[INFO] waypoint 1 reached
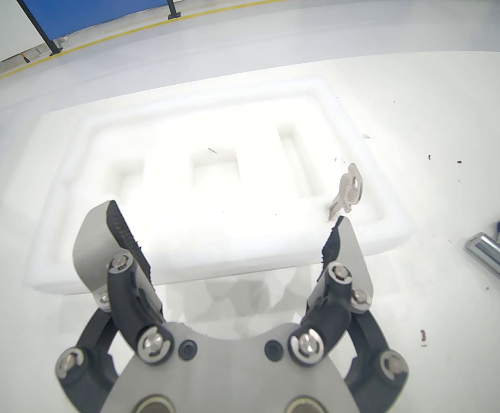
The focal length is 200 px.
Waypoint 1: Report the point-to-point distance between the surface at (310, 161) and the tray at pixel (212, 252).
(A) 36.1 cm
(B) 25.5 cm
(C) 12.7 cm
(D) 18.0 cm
C
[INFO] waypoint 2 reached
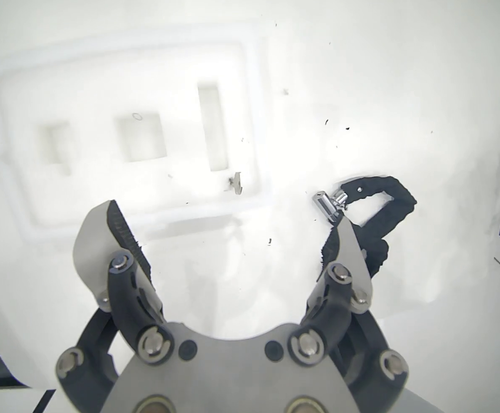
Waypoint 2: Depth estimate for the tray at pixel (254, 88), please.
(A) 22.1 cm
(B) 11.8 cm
A
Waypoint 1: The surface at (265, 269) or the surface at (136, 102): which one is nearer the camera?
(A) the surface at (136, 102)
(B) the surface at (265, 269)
B
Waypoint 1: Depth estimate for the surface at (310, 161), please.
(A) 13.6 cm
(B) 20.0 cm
B
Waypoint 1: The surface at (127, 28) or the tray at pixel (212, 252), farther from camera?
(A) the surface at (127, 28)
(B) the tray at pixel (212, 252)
A
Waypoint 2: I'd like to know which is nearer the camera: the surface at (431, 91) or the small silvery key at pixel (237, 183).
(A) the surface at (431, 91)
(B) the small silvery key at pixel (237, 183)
B
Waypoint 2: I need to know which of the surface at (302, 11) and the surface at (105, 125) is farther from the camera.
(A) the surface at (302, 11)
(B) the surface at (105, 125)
A
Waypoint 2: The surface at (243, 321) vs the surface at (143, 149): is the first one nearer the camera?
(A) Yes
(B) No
B
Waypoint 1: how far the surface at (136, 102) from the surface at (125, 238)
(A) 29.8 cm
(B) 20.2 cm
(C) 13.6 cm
A
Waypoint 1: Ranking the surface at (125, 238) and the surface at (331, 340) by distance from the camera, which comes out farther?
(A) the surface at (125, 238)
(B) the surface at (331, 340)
A
